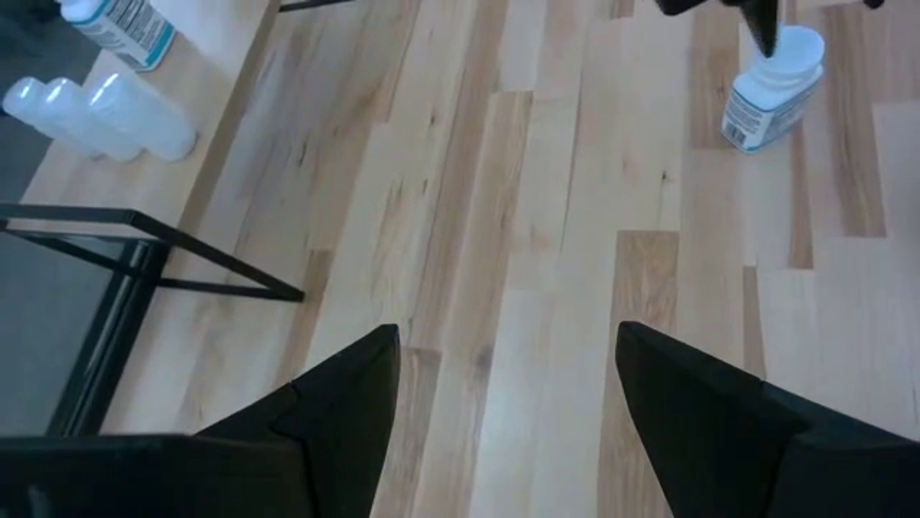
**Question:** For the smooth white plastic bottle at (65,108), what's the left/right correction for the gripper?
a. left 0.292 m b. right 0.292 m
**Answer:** a. left 0.292 m

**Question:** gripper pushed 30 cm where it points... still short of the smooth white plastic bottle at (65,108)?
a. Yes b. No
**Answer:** b. No

